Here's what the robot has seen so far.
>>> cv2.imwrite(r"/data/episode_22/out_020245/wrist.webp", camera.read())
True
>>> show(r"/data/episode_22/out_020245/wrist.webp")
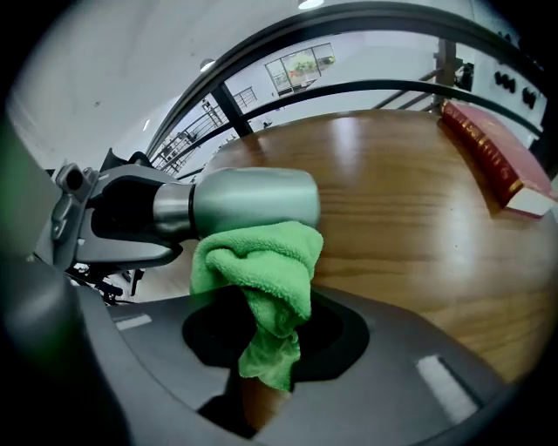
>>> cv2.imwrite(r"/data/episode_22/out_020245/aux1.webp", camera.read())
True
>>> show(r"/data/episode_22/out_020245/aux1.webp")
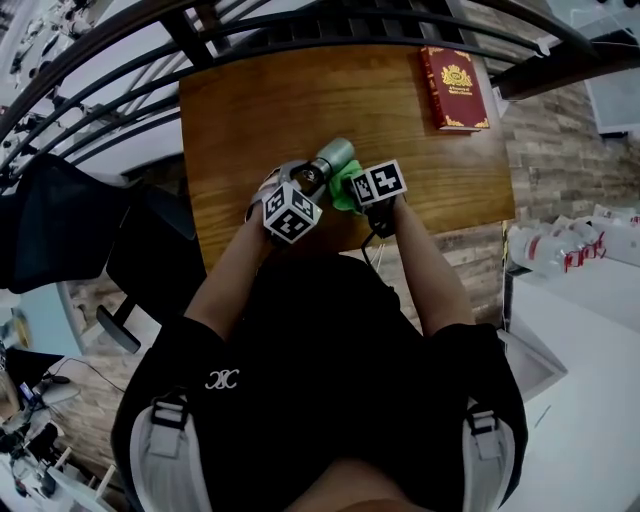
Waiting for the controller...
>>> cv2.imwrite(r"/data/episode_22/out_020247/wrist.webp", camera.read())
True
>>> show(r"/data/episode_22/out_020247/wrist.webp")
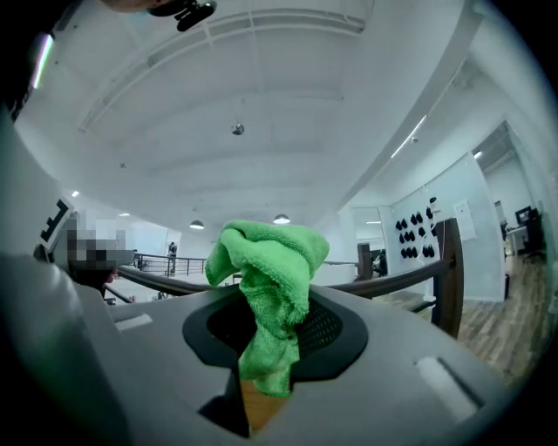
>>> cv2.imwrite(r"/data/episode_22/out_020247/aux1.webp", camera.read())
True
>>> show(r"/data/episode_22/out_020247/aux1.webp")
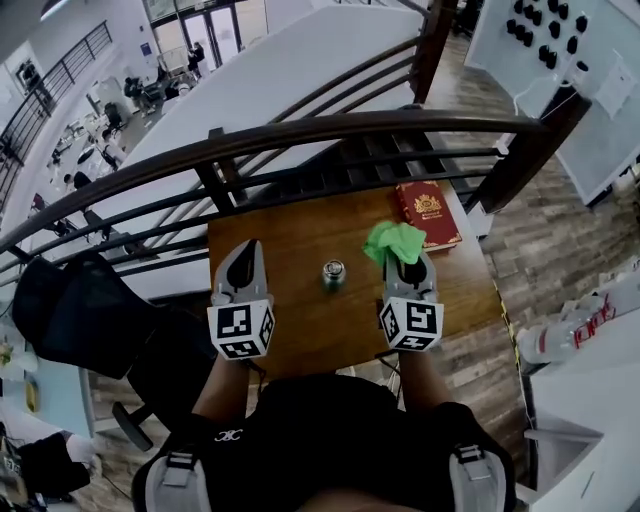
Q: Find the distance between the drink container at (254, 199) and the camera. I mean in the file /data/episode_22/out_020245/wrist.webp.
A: Approximately 0.084 m.
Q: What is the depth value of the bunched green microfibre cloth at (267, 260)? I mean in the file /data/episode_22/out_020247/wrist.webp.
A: Approximately 0.072 m.
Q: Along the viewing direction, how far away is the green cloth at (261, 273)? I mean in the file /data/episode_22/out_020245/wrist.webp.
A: Approximately 0.066 m.
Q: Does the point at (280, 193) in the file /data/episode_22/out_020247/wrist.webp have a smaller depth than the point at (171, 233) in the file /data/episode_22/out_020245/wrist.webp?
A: No.
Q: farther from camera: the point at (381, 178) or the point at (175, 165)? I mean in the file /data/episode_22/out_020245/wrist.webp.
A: The point at (175, 165).
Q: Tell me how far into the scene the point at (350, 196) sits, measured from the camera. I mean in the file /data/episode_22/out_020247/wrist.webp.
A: Approximately 2.245 m.
